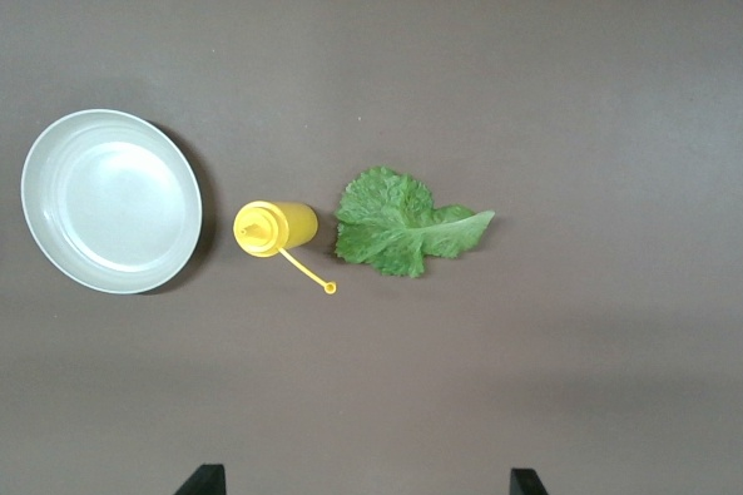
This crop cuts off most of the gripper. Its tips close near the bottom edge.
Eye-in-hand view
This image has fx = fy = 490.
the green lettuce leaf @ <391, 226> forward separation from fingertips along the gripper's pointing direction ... 38 cm
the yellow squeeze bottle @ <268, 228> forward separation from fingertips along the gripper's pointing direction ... 25 cm
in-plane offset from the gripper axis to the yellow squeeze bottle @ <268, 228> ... left 10 cm; up 9 cm
